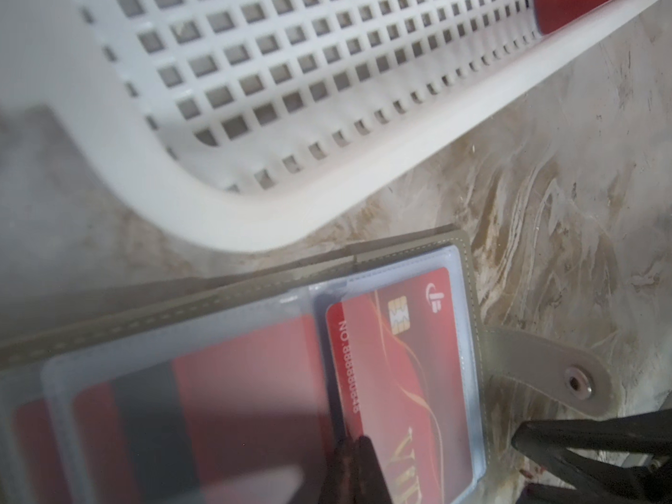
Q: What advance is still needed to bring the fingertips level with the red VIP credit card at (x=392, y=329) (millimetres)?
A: 25 mm ahead.
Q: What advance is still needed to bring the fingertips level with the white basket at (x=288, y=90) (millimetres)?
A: 44 mm ahead.
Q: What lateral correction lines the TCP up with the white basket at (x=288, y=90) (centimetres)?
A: For the white basket at (x=288, y=90): 1.9 cm to the left.
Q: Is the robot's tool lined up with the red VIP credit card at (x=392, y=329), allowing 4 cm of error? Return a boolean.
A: True
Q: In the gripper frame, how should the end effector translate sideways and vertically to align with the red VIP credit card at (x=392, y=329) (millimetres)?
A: The sideways and vertical offset from the gripper's axis to the red VIP credit card at (x=392, y=329) is 13 mm to the right and 24 mm up.
